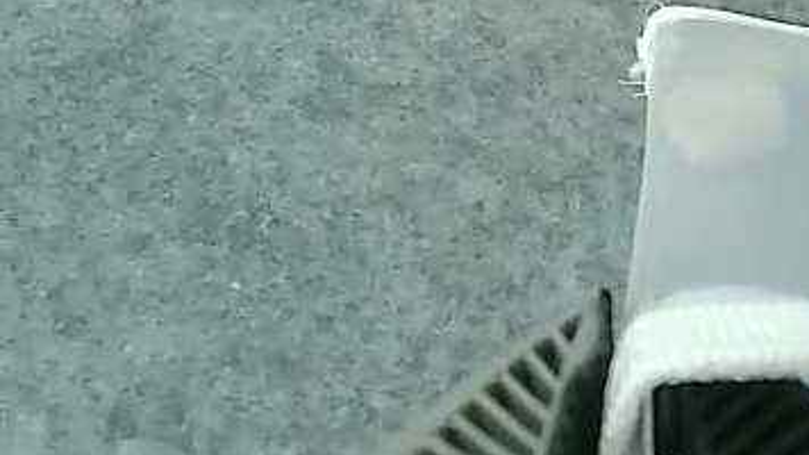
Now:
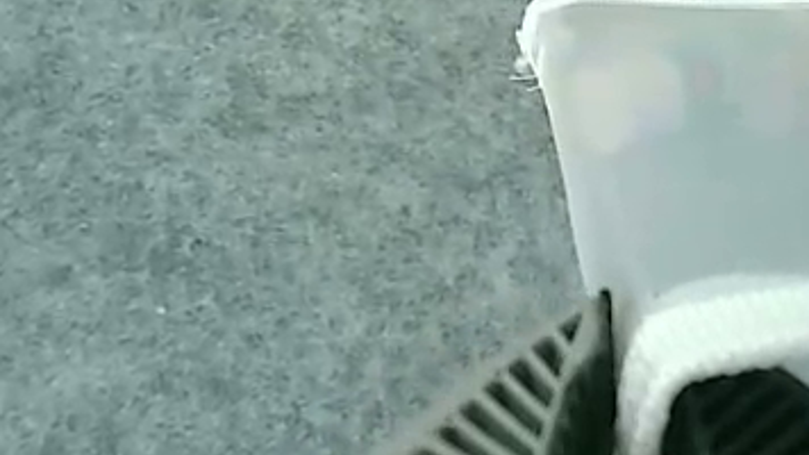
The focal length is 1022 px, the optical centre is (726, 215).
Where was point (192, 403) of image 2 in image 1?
[258, 379]
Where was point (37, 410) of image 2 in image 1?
[108, 374]
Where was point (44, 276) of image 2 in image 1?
[125, 242]
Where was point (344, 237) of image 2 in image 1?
[417, 227]
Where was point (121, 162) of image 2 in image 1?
[207, 136]
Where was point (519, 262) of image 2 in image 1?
[586, 265]
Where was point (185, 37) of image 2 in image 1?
[278, 18]
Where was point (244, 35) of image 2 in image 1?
[335, 21]
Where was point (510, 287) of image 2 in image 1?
[576, 289]
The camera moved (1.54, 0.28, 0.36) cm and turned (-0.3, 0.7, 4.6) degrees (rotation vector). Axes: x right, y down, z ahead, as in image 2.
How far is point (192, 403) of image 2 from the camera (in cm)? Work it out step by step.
Match in image 1: (258, 379)
Lens distortion: small
With the camera's turn undone = (258, 379) rotated by (0.3, -0.7, -4.6) degrees = (258, 412)
Shift in x = 258 - 192 = 66 px
Pixels from centre = 258 - 726 = -468 px
Depth = (focal length · move right - pixels from centre · move ahead) / shift = (1022 · 1.54 - (-468) · 0.36) / 66 = (1573.88 - (-168.48)) / 66 = 1742.36 / 66 = 26.4 cm
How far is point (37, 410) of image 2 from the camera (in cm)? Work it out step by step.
Match in image 1: (108, 374)
Lens distortion: small
With the camera's turn undone = (108, 374) rotated by (0.3, -0.7, -4.6) degrees = (106, 420)
Shift in x = 106 - 37 = 69 px
Pixels from centre = 106 - 726 = -620 px
Depth = (focal length · move right - pixels from centre · move ahead) / shift = (1022 · 1.54 - (-620) · 0.36) / 69 = (1573.88 - (-223.2)) / 69 = 1797.08 / 69 = 26.0 cm
